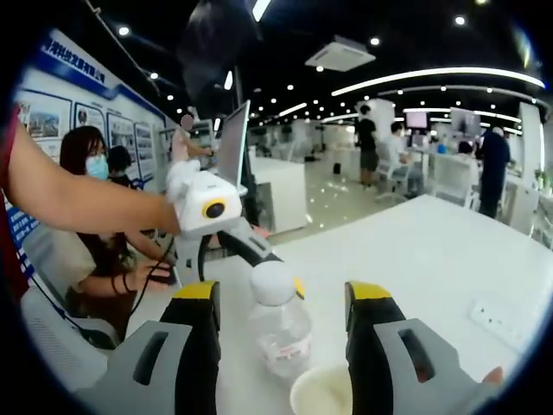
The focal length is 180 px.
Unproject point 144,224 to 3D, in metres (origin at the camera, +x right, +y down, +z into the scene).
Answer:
(-0.211, 0.031, 0.227)

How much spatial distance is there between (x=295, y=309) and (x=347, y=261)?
0.30 m

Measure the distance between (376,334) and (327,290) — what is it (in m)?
0.29

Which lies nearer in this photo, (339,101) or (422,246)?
(422,246)

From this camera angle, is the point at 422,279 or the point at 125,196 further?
the point at 422,279

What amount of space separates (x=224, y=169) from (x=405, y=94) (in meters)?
5.65

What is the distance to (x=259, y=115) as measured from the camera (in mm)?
4447

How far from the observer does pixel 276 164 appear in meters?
2.23

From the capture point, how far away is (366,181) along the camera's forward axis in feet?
10.66

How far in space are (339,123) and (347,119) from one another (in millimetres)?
279

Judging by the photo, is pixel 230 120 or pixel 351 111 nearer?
pixel 230 120

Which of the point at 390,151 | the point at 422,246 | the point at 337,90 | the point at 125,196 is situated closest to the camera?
the point at 125,196

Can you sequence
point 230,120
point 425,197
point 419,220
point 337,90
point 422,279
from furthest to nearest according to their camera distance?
point 337,90 → point 425,197 → point 230,120 → point 419,220 → point 422,279

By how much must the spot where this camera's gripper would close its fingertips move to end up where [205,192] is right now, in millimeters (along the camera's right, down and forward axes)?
(-85, -67, 41)

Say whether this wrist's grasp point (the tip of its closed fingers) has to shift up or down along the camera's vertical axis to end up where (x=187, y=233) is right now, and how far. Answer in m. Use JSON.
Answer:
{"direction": "up", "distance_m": 0.023}

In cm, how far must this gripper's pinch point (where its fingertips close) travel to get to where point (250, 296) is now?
23.1

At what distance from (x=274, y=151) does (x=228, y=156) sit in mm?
4196

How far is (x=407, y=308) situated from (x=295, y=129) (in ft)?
16.24

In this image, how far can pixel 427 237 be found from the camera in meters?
0.40

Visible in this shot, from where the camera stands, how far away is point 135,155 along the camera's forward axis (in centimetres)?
237.1

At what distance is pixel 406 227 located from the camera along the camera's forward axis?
0.48 metres

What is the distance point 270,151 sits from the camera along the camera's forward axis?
15.039 ft

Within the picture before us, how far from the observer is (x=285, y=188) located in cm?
190.9

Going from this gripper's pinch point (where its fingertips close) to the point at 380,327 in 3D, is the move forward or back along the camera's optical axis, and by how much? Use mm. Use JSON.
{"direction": "back", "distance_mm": 74}

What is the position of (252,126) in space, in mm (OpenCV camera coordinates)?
(-728, -2027, 4475)

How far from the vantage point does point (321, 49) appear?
6.612 feet

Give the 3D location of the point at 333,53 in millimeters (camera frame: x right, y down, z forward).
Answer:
(827, -2379, 2077)
